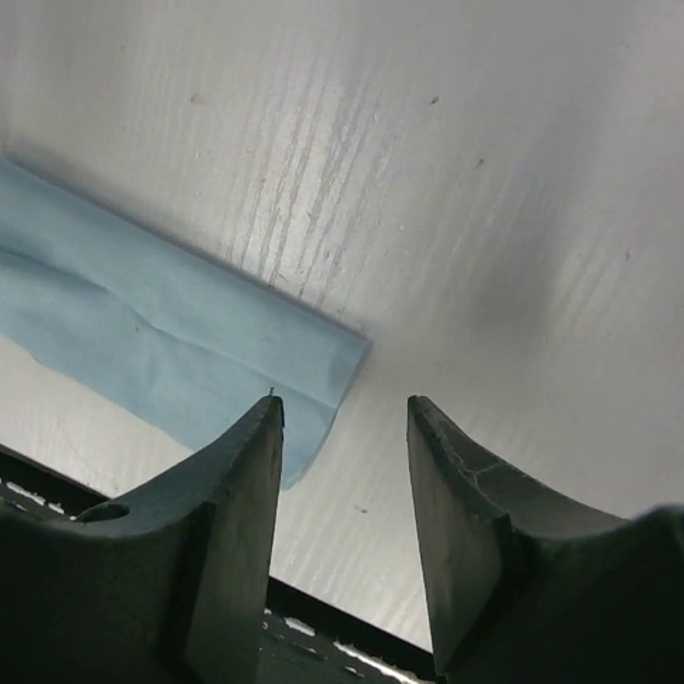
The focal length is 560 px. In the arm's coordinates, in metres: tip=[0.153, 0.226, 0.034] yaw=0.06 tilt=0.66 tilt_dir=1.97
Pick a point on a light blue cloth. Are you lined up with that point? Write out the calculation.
Light blue cloth: at (175, 338)
Where the gripper would land if lowered straight down: (367, 375)
Gap right in the picture ≈ -0.066 m
Gap up in the picture ≈ 0.008 m
Picture right, in the arm's axes = (cos(yaw), sin(yaw)) = (cos(0.06), sin(0.06)) = (0.998, 0.060)
Picture up, in the arm's axes = (-sin(yaw), cos(yaw)) = (-0.060, 0.998)
Move = gap right × picture right + gap up × picture up = -0.066 × (0.998, 0.060) + 0.008 × (-0.060, 0.998) = (-0.066, 0.004) m
Target = tip + move = (0.153, 0.226) + (-0.066, 0.004) = (0.087, 0.230) m
Distance to move = √((-0.066)² + 0.004²) = 0.066 m
Lined up (within 0.02 m)? 0.066 ≥ 0.02, so no
